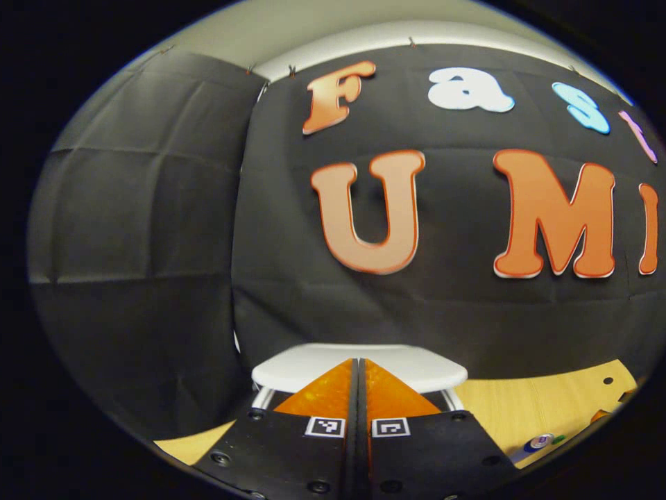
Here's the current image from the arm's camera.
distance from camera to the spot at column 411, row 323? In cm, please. 53.0 cm
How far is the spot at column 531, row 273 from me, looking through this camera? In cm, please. 35.2 cm
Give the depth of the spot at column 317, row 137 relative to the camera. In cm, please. 64.5 cm
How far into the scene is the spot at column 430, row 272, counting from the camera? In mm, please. 489 mm
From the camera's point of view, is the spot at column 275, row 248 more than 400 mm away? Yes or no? yes
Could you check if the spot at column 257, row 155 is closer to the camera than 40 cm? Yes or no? no
